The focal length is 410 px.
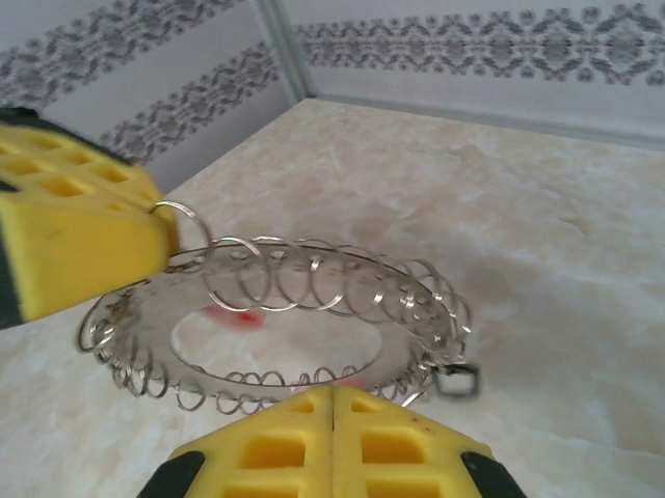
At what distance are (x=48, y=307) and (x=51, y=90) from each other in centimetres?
57.5

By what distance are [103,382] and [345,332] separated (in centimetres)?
23.3

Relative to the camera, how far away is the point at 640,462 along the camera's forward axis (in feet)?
0.679

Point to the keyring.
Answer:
[313,274]

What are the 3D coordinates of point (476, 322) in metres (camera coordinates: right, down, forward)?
(0.104, 0.050, 0.295)

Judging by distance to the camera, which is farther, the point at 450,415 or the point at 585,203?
the point at 585,203

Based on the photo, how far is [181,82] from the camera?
638 millimetres

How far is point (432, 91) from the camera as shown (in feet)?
1.825

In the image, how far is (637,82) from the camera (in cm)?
37.4

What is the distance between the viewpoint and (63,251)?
10.3cm

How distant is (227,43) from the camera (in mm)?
662

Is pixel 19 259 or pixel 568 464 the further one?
pixel 568 464

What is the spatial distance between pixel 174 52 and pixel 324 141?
0.277 meters

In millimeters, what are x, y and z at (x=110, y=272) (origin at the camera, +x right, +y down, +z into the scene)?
(-60, 5, 110)

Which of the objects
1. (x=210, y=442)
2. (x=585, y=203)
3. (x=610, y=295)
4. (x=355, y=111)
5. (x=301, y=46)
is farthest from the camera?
(x=301, y=46)

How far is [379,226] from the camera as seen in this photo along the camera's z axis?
0.405 m

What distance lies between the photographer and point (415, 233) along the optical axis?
0.382 meters

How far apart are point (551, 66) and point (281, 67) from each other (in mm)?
467
